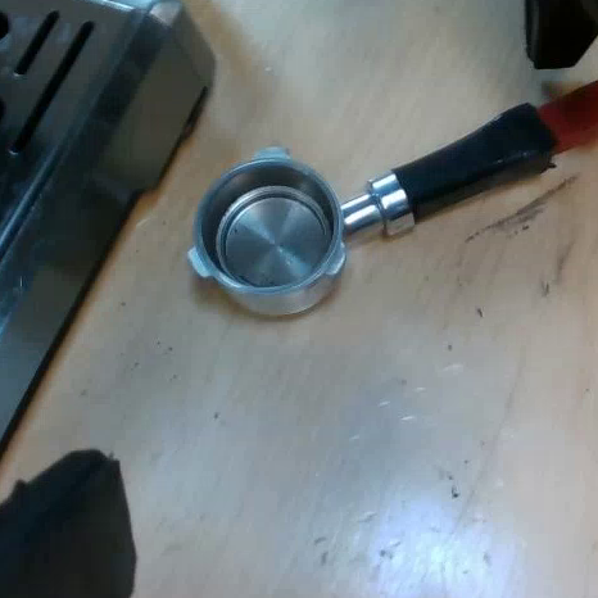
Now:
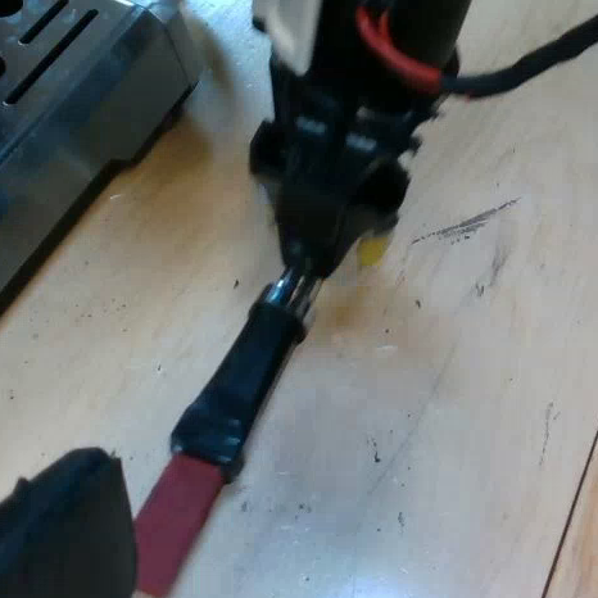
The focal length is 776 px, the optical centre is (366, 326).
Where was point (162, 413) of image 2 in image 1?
[226, 466]
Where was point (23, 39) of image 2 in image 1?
[18, 68]
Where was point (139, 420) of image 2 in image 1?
[203, 476]
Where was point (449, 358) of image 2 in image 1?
[520, 372]
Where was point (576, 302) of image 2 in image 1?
out of view
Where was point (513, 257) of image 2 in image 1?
[579, 245]
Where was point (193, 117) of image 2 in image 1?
[211, 116]
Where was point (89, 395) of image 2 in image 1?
[148, 454]
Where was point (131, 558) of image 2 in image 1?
on the gripper
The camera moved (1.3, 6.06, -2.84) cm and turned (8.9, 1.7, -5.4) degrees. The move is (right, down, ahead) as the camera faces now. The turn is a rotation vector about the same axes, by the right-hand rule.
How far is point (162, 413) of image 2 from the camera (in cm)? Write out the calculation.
Same point in image 1: (226, 466)
Lens distortion: small
Corrected for the turn = (226, 466) rotated by (-8.9, -1.7, 5.4) degrees = (177, 580)
Disparity in y = 580 − 413 = 167 px
Pixels from centre = 580 − 326 = 254 px
Depth = (focal length × move down − pixels from centre × move ahead) / disparity = (776 × 6.06 − 254 × (-2.84)) / 167 = (4702.56 − (-721.36)) / 167 = 5423.92 / 167 = 32.5 cm
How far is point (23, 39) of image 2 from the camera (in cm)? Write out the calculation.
Same point in image 1: (18, 68)
Lens distortion: small
Corrected for the turn = (18, 68) rotated by (-8.9, -1.7, 5.4) degrees = (25, 162)
Disparity in y = 162 − 39 = 123 px
Pixels from centre = 162 − 326 = -164 px
Depth = (focal length × move down − pixels from centre × move ahead) / disparity = (776 × 6.06 − (-164) × (-2.84)) / 123 = (4702.56 − 465.76) / 123 = 4236.8 / 123 = 34.4 cm
